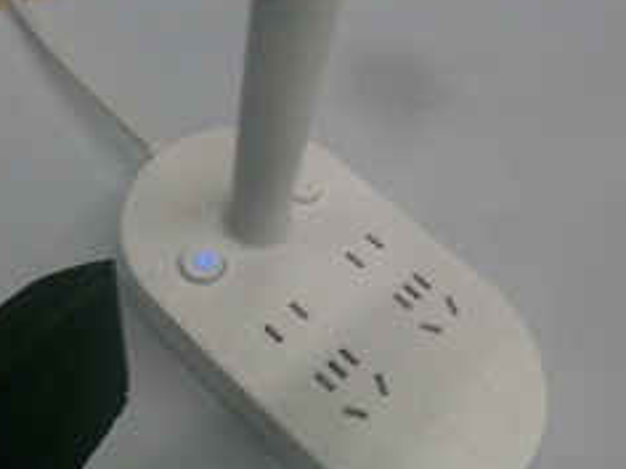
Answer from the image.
**Question:** Depth to pixel column 433, row 255, please.
A: 119 mm B: 228 mm C: 438 mm
**Answer:** B

**Question:** How far does the upright stem located at column 287, row 72 lie from the point of view of this shot?
A: 149 mm B: 73 mm
**Answer:** A

**Question:** Pixel column 598, row 454 — depth?
A: 226 mm B: 353 mm
**Answer:** A

